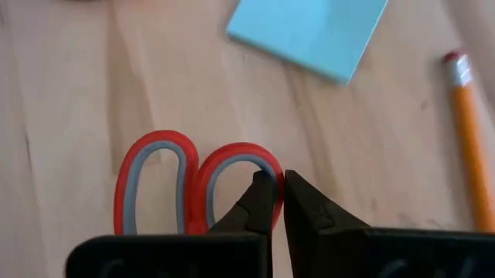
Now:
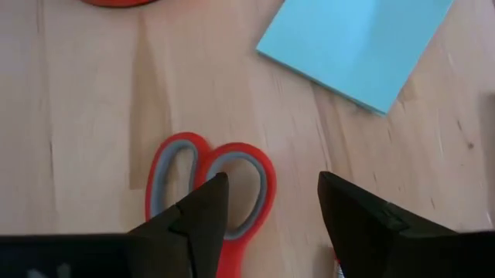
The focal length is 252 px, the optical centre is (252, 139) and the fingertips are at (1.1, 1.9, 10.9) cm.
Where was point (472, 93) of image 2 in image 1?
[423, 59]
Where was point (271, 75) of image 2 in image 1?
[242, 56]
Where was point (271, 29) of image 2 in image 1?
[238, 12]
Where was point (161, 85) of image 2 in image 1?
[137, 78]
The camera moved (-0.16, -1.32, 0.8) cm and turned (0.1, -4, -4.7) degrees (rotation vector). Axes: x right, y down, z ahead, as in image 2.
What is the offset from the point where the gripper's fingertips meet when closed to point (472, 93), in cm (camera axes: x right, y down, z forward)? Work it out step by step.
In image 1: (423, 59)
Lens distortion: small
Without the rotation = (423, 59) rotated by (-0.1, 4, 4.7) degrees = (456, 71)
Parallax in y = 71 − 93 = -22 px
Pixels from centre = 71 − 139 = -68 px
Depth = (focal length × move down − pixels from centre × move ahead) ÷ parallax = (252 × (-1.32) − (-68) × 0.8) ÷ (-22) = (-332.64 − (-54.4)) ÷ (-22) = -278.24 ÷ (-22) = 12.6 cm
Right of the camera ≈ 11.2 cm
Down from the camera ≈ -2.3 cm
Offset = (right, down, depth) − fingertips = (11.2, -2.3, 12.6) − (1.1, 1.9, 10.9) = (10.1, -4.2, 1.7) cm
Would closing now pinch that exact spot? no
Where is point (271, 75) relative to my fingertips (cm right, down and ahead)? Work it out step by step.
In image 1: (242, 56)
Lens distortion: small
Without the rotation = (242, 56) rotated by (-0.1, 4, 4.7) degrees = (266, 57)
Parallax in y = 57 − 75 = -18 px
Pixels from centre = 57 − 139 = -82 px
Depth = (focal length × move down − pixels from centre × move ahead) ÷ parallax = (252 × (-1.32) − (-82) × 0.8) ÷ (-18) = (-332.64 − (-65.6)) ÷ (-18) = -267.04 ÷ (-18) = 14.8 cm
Right of the camera = (x − centre x) × depth ÷ focal length = (271 − 252) × 14.8 ÷ 252 = 1.1 cm
Down from the camera = (y − centre y) × depth ÷ focal length = (75 − 139) × 14.8 ÷ 252 = -3.8 cm
Offset = (right, down, depth) − fingertips = (1.1, -3.8, 14.8) − (1.1, 1.9, 10.9) = (0.0, -5.7, 3.9) cm
Would closing now pinch that exact spot? no
